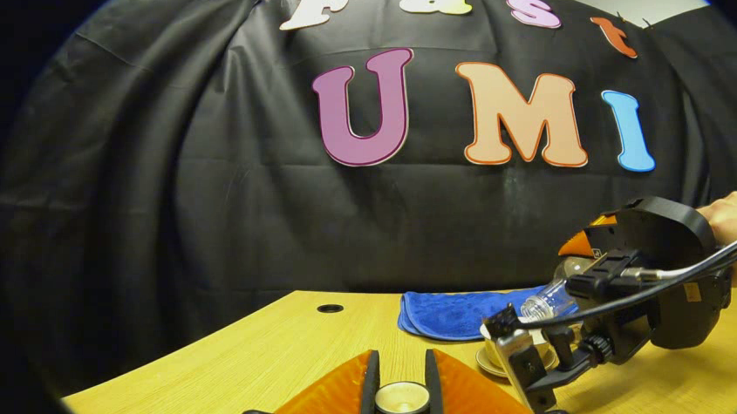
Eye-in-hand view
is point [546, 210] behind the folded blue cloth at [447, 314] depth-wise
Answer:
Yes
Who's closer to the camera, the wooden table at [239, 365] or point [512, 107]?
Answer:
The wooden table at [239, 365]
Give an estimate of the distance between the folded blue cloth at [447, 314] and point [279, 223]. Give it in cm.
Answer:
45.5 cm
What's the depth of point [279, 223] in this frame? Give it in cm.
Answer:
65.2 cm
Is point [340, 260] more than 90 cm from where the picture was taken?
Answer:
No
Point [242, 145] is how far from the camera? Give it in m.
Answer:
0.655 m
